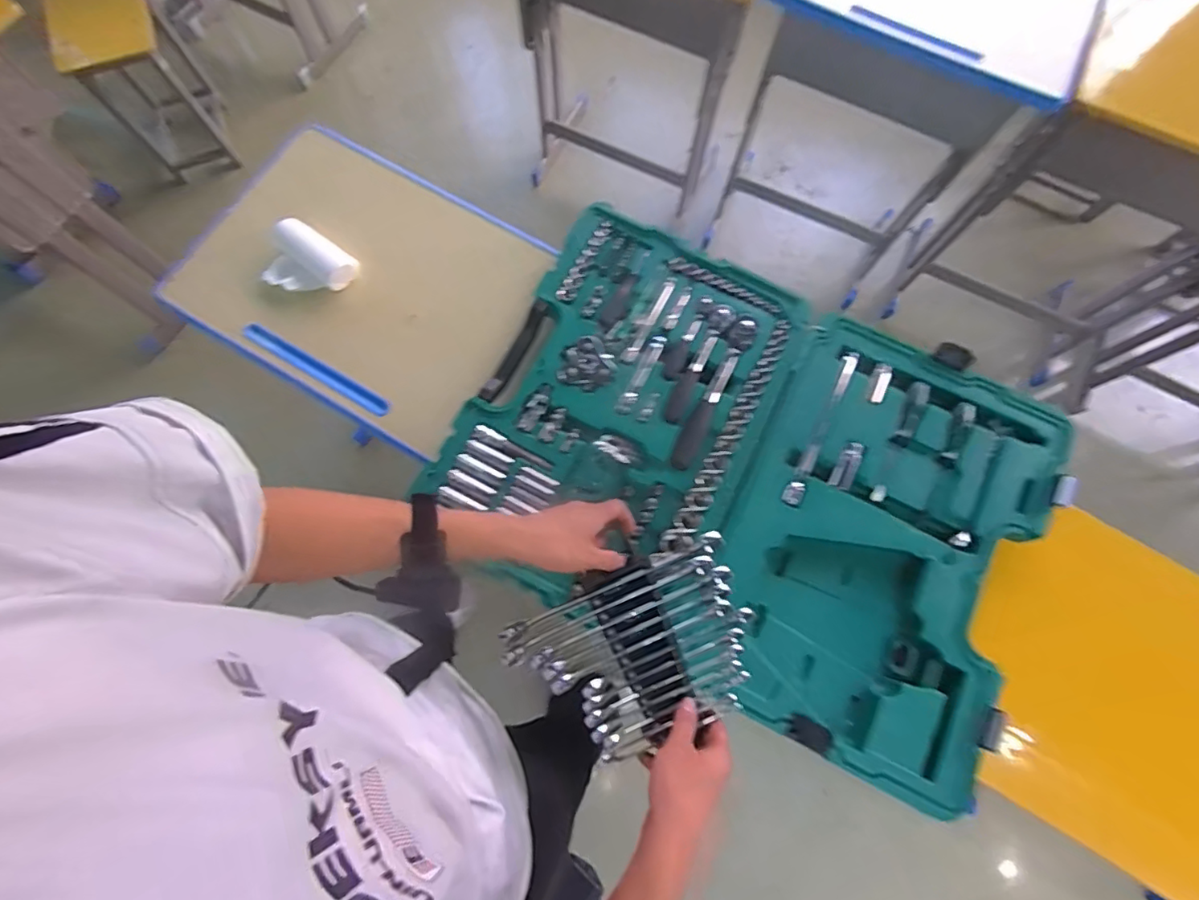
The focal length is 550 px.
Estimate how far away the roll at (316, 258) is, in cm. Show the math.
Edge pixels: (262, 272), (359, 272)
Physical size ≈ 14.8 cm
Size in the image = 359 - 262 = 97 px
Distance = focal length * physical size / size in the image = 550 * 14.8 / 97 = 83.9 cm
